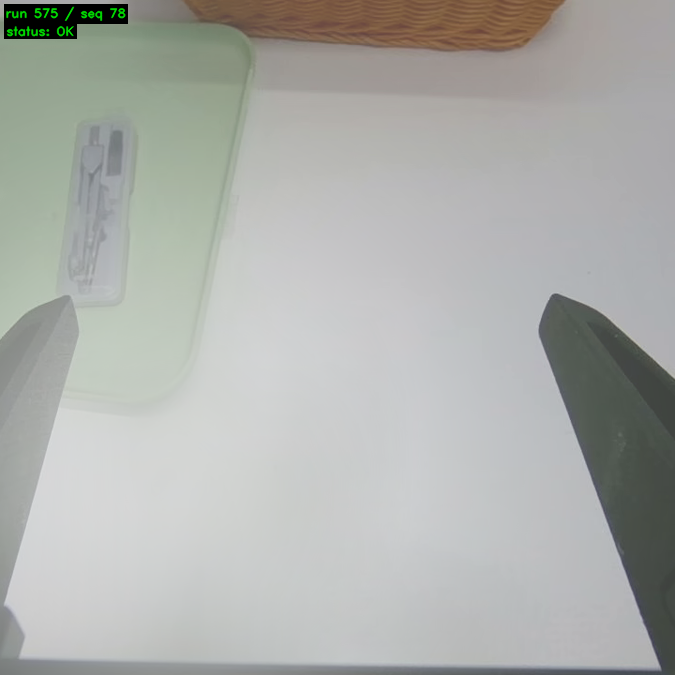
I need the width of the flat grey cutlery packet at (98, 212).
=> 3.7 cm
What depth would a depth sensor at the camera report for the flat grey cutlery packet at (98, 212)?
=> 35.5 cm
